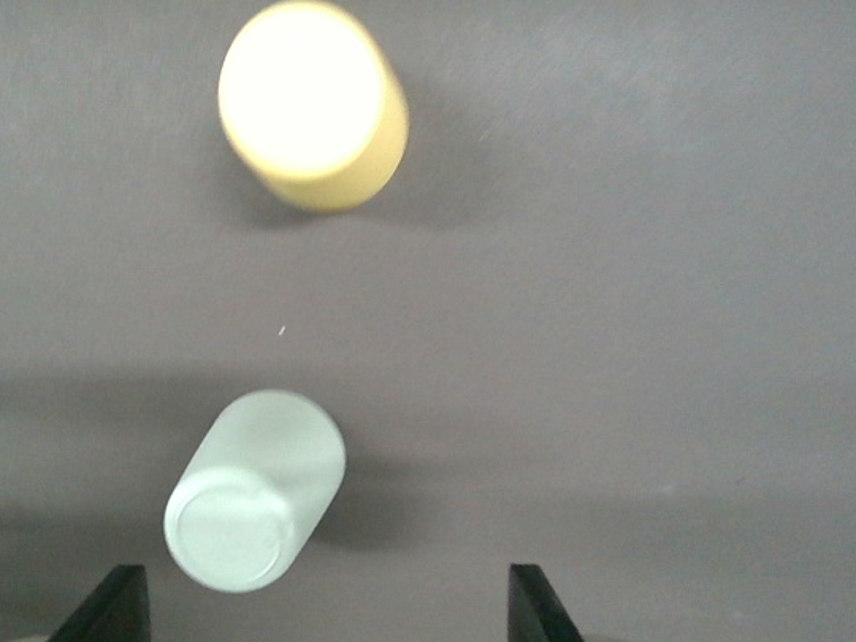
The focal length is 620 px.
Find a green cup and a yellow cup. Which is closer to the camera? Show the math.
Green cup: pixel (254, 492), depth ≈ 23.4 cm
Yellow cup: pixel (314, 105), depth ≈ 21.0 cm
Depths: 21.0 < 23.4
Closer to the camera: yellow cup
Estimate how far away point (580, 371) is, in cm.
31.2
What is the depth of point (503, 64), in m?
0.283
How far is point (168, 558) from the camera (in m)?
0.349
